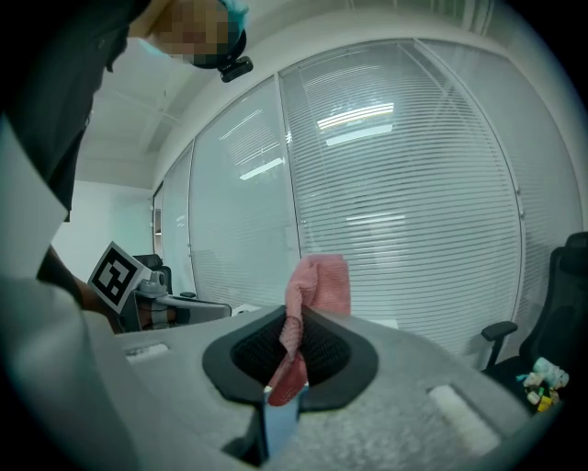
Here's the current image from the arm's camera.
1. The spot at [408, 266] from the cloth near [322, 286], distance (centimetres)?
approx. 54.1cm
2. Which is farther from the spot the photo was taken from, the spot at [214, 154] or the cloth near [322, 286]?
the spot at [214, 154]
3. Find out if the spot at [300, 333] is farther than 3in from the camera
yes
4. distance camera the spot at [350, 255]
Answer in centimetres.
approx. 54.9cm
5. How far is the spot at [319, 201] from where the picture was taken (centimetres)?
approx. 60.7cm
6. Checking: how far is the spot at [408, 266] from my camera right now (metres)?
approx. 0.450m
